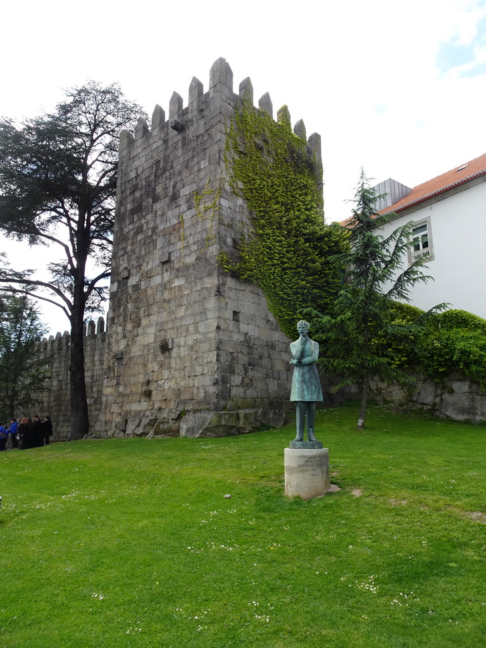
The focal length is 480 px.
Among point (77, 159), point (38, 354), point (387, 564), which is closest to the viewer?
point (387, 564)

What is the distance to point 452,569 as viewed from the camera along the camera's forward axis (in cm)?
464

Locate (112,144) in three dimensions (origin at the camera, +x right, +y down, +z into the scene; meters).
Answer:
(-5.93, -8.14, 21.92)

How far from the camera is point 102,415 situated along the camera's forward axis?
1728cm

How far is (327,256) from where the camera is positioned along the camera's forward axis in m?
16.8

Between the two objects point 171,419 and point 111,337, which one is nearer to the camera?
point 171,419

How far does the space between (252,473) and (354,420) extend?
5981mm

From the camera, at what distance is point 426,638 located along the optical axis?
3703 mm

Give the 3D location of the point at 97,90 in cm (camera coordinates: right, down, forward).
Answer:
(-640, -1028, 2130)

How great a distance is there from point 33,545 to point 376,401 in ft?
37.7

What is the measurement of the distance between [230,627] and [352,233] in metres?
11.8

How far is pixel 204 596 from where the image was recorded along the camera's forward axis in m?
4.46

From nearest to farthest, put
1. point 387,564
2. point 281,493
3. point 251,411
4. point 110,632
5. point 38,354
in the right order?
1. point 110,632
2. point 387,564
3. point 281,493
4. point 251,411
5. point 38,354

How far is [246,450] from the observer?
10461mm

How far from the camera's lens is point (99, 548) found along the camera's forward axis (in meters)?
5.59

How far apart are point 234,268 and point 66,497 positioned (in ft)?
26.8

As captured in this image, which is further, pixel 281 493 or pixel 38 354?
pixel 38 354

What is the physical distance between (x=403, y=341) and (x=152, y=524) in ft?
30.5

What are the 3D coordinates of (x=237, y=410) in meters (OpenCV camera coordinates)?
(-0.15, 2.42, 13.51)

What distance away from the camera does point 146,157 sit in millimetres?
17625

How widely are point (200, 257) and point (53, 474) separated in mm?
7274

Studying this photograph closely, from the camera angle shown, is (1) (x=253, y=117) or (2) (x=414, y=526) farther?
(1) (x=253, y=117)

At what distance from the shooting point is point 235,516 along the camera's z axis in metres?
6.54
